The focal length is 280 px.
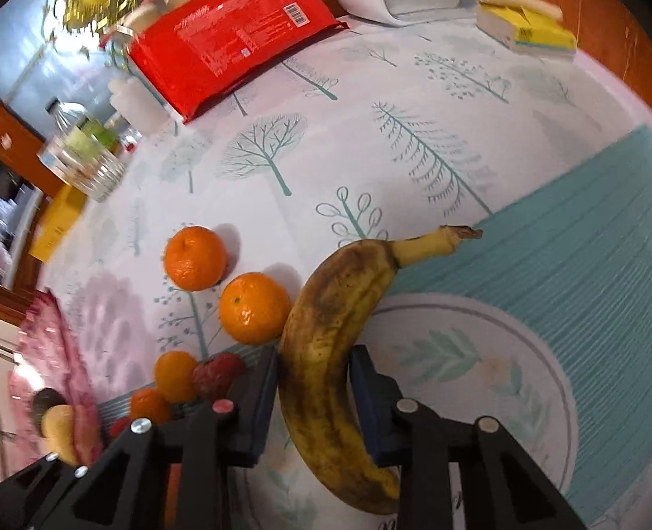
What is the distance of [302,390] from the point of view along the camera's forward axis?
107 millimetres

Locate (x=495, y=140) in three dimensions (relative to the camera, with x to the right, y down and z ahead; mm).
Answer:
(133, -99, 172)

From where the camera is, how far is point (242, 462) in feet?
0.205

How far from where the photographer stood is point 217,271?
0.172 meters

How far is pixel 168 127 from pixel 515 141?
45.0 centimetres

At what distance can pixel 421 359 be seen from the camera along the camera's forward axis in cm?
13.1

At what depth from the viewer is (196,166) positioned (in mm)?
260

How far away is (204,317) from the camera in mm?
179

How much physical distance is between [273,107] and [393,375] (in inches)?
11.06

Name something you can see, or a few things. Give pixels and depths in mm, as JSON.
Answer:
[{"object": "banana", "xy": [335, 368], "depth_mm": 108}]

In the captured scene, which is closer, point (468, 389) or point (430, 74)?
point (468, 389)

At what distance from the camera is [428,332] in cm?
13.6

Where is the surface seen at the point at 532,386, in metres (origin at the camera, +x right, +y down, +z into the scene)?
(0.111, 0.062, 0.106)

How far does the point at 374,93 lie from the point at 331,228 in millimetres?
159

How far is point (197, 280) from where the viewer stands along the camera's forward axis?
0.545ft

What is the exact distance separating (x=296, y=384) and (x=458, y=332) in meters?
0.087

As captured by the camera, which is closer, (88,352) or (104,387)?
(104,387)

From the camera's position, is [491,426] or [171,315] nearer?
[491,426]
